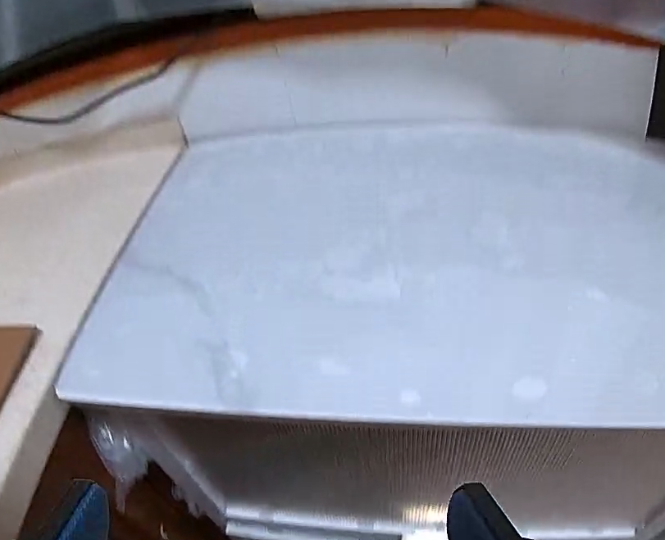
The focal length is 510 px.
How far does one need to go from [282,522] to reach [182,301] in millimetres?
417

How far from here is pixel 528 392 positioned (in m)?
0.378

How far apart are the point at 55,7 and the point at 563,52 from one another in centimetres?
66.3

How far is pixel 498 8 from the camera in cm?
56.4

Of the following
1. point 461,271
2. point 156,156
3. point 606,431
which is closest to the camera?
point 606,431

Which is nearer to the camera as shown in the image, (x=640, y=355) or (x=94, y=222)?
(x=640, y=355)

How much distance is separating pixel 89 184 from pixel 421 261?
521mm

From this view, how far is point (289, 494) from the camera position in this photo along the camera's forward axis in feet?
2.134

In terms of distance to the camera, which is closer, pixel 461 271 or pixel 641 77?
pixel 461 271

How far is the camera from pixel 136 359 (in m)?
0.446

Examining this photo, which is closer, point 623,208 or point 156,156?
point 623,208

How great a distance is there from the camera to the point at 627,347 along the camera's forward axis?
0.397 meters

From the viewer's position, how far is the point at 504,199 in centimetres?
55.7

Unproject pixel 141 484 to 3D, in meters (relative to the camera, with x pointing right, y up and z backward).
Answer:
(-0.234, -0.260, -0.549)

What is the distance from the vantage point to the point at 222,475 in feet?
2.075

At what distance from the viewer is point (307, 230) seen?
54.9 centimetres

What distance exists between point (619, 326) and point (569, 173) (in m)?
0.250

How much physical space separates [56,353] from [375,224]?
1.185ft

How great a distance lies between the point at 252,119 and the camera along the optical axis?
0.723 m

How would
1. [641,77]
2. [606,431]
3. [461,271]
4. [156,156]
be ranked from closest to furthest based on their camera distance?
[606,431] → [461,271] → [641,77] → [156,156]

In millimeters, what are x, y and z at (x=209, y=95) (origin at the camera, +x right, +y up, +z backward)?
(-172, 262, -699)

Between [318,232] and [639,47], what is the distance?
0.530m

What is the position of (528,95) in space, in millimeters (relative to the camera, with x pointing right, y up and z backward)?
(276, 253, -647)
